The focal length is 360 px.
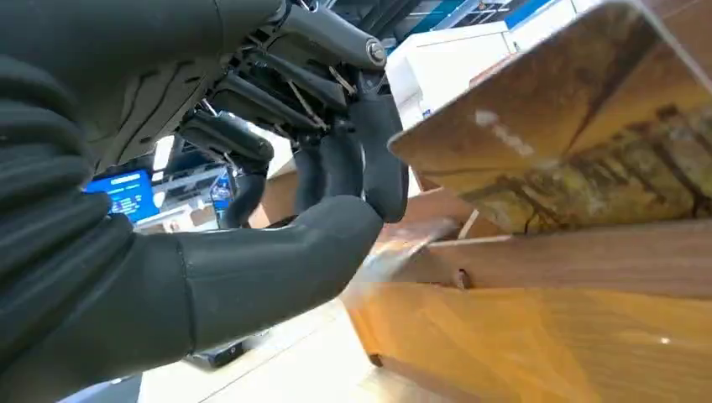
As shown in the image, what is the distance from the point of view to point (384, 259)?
162 mm

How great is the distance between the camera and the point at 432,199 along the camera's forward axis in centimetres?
16.4

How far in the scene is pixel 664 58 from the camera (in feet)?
0.149

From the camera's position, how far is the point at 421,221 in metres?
0.171

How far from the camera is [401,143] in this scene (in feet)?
0.274

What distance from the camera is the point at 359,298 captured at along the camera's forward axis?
0.636 ft

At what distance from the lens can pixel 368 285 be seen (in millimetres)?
182
